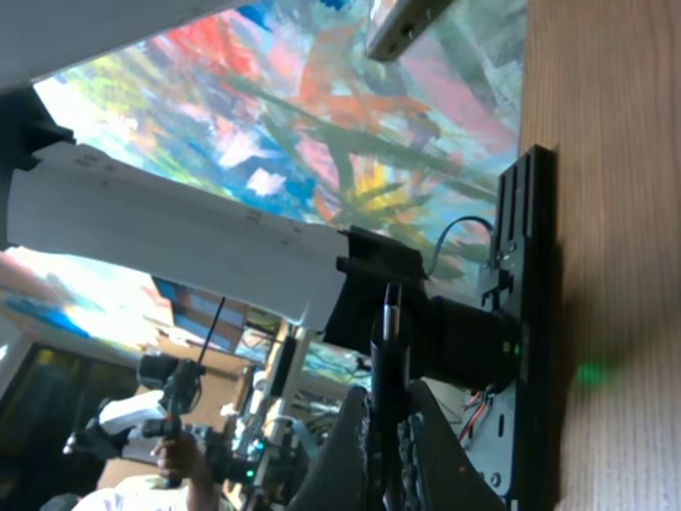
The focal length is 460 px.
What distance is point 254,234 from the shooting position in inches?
11.91

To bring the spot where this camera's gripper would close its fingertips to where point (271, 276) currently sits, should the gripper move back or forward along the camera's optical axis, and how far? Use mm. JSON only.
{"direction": "forward", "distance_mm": 203}

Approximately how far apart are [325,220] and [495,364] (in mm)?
1160

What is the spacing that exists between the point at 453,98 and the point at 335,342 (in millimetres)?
785

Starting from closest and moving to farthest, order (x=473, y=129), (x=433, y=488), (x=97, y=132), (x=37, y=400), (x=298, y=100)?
(x=433, y=488)
(x=473, y=129)
(x=298, y=100)
(x=97, y=132)
(x=37, y=400)

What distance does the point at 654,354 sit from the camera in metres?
0.245

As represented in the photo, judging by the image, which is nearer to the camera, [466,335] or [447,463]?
[447,463]

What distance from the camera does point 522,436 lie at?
0.303m

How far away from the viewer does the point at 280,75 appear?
1.048 metres

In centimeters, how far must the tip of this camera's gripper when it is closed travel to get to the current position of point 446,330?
24.2

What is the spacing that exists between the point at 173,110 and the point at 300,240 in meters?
1.062

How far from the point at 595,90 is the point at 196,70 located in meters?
0.950

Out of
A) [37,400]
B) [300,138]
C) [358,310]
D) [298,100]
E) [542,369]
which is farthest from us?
[37,400]

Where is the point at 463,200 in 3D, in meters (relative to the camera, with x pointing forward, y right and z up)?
(1.189, 0.323, 0.143)

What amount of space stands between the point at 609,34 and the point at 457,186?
0.761 meters

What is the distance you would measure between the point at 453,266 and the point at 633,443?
1228mm

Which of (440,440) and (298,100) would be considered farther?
(298,100)

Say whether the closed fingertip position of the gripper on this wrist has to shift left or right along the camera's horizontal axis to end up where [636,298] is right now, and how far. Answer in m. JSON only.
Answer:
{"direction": "right", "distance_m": 0.176}

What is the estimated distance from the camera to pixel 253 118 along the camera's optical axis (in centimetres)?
117.5

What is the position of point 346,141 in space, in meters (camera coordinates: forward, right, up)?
(1.150, 0.018, 0.284)

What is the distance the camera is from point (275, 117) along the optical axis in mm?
1156

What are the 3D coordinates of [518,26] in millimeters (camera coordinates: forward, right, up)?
(776, 311, 400)

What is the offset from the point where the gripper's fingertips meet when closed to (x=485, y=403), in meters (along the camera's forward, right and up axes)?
(0.248, 0.104, -0.078)

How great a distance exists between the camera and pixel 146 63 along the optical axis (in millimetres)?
1117

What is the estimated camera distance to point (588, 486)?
0.261m

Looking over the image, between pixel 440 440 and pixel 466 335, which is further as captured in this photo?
pixel 466 335

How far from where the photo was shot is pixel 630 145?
0.319 m
